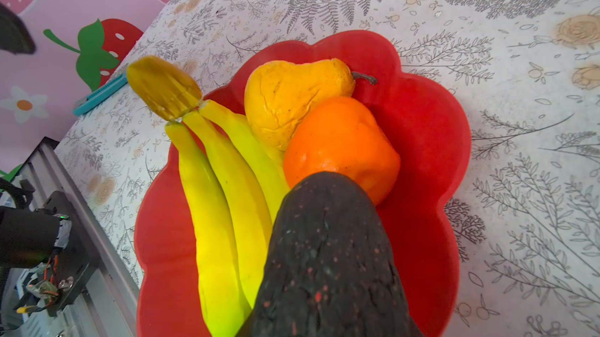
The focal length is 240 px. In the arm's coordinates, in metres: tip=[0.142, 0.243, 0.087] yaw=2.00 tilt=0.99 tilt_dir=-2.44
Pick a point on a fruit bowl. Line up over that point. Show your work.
Fruit bowl: at (418, 112)
Going straight down, the gripper lands at: (327, 311)
Error right in the image: about 0.049 m
Error up in the image: about 0.105 m
Image right, in the arm's axes = (cos(yaw), sin(yaw)) = (cos(2.00), sin(2.00)) = (-0.416, 0.909)
Image up, in the arm's axes = (-sin(yaw), cos(yaw)) = (-0.909, -0.416)
Move = error right * image right + error up * image up = 0.049 * (-0.416, 0.909) + 0.105 * (-0.909, -0.416) = (-0.116, 0.001) m
Target = tip + move = (0.142, 0.243) + (-0.116, 0.001) = (0.026, 0.244) m
Length of the move = sqrt((-0.116)^2 + 0.001^2) = 0.116 m
Already lined up (within 0.02 m)? 0.116 >= 0.02, so no
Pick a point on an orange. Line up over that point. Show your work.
Orange: at (339, 142)
Going straight down, the gripper lands at: (327, 311)
Error right in the image: about 0.004 m
Error up in the image: about 0.080 m
Image right, in the arm's axes = (cos(yaw), sin(yaw)) = (cos(2.00), sin(2.00)) = (-0.416, 0.909)
Image up, in the arm's axes = (-sin(yaw), cos(yaw)) = (-0.909, -0.416)
Move = error right * image right + error up * image up = 0.004 * (-0.416, 0.909) + 0.080 * (-0.909, -0.416) = (-0.074, -0.030) m
Target = tip + move = (0.142, 0.243) + (-0.074, -0.030) = (0.068, 0.213) m
Length of the move = sqrt((-0.074)^2 + (-0.030)^2) = 0.080 m
Already lined up (within 0.02 m)? 0.080 >= 0.02, so no
